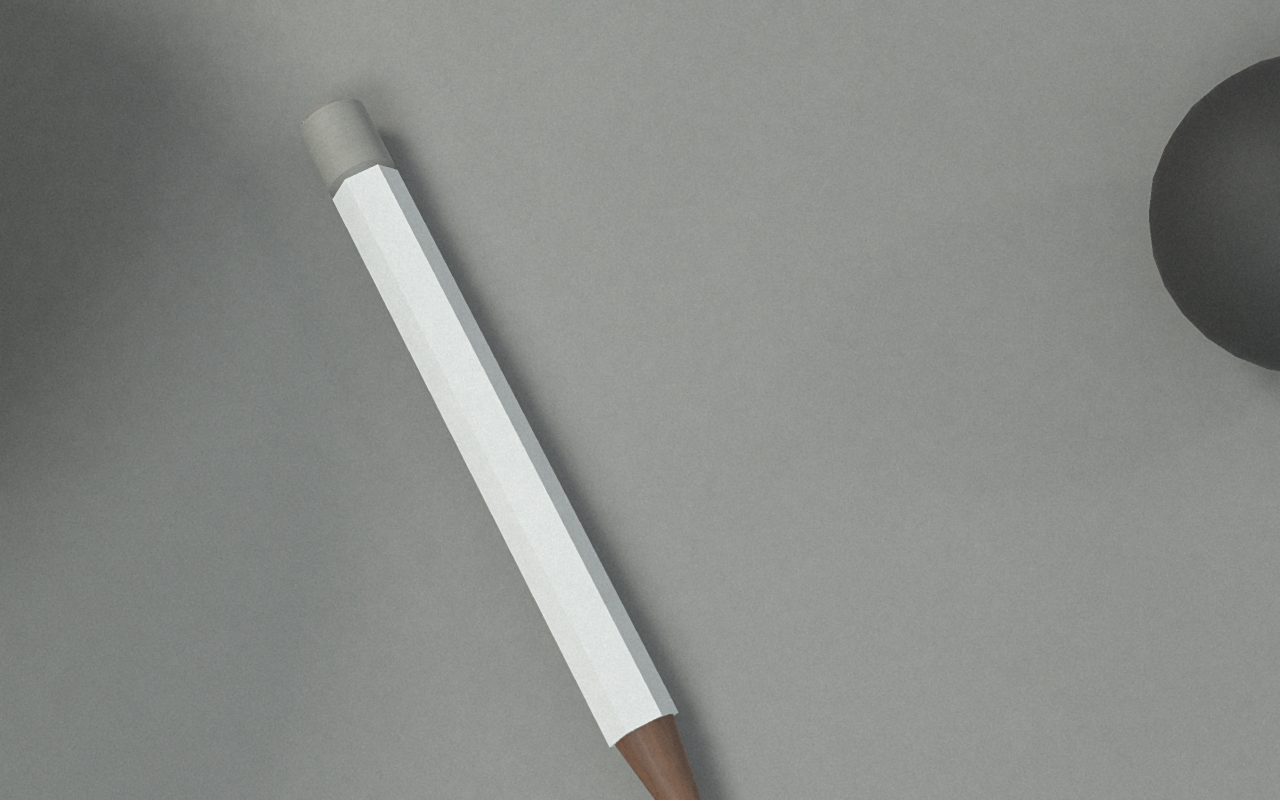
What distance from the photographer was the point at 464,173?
315mm

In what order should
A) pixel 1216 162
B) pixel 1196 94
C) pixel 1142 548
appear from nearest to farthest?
pixel 1216 162, pixel 1142 548, pixel 1196 94

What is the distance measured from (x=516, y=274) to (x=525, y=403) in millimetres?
19

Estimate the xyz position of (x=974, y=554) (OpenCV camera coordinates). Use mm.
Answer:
(46, 21, 298)

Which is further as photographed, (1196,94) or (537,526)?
(1196,94)

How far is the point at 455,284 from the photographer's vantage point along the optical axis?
30.4 centimetres

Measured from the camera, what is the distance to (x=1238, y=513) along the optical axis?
300mm

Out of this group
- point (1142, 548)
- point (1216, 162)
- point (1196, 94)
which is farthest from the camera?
point (1196, 94)

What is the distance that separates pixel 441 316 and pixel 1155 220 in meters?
0.097

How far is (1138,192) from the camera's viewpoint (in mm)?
315

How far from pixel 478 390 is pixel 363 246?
2.8 cm

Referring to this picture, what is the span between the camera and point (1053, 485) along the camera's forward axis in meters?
0.301

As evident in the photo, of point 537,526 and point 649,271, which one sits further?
point 649,271

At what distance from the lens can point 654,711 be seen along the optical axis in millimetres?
281

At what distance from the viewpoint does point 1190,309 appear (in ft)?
0.946

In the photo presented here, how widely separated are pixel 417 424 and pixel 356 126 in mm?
43

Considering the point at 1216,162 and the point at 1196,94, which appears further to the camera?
the point at 1196,94

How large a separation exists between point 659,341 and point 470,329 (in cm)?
2.7

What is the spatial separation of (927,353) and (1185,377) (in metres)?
0.036

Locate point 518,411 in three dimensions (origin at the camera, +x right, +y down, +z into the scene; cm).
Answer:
(-1.7, 0.2, 29.7)

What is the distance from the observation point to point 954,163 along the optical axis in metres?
0.316

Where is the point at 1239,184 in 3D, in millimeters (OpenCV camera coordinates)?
(75, -27, 275)

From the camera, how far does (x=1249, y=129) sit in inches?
10.87
